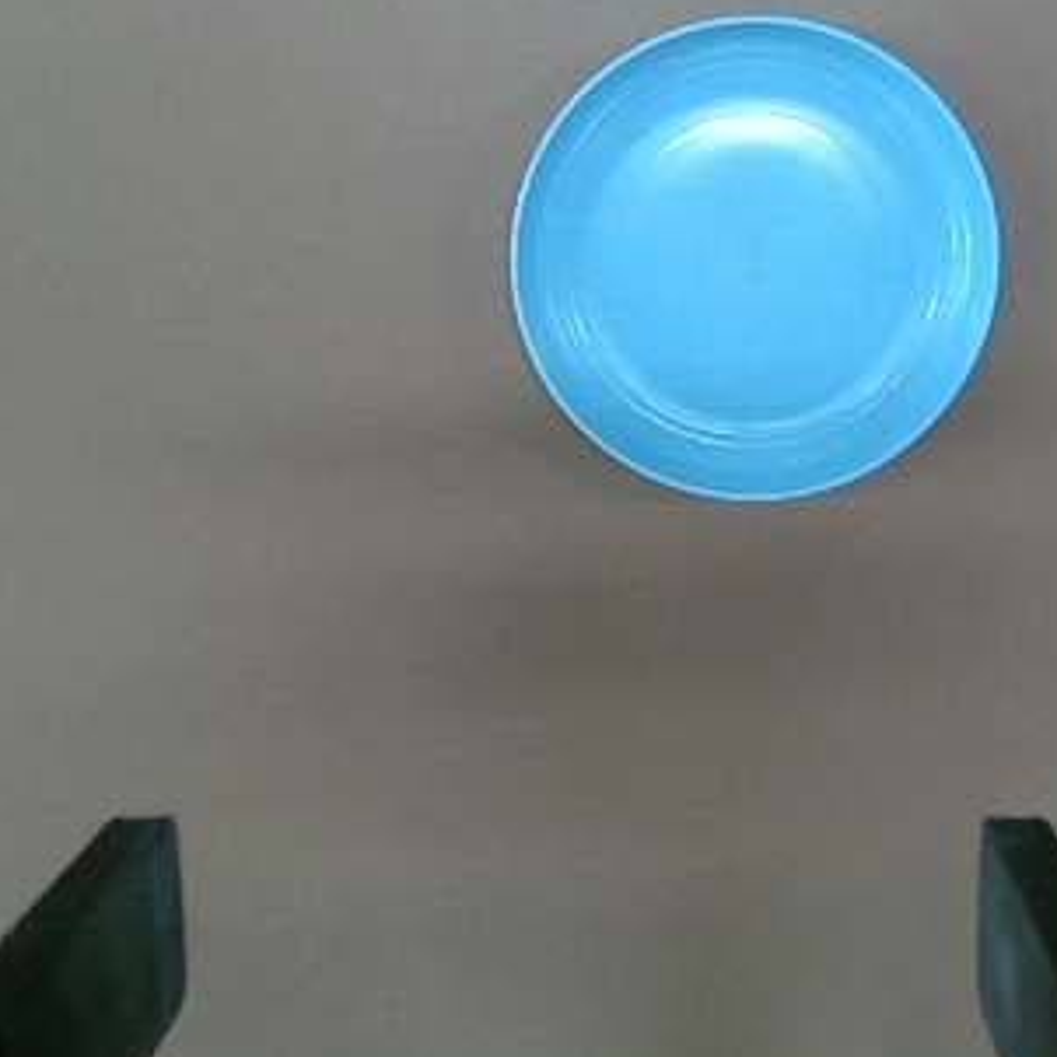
Input: Does a 10 cm opening suffice to grasp the blue plate across its width?
Output: No.
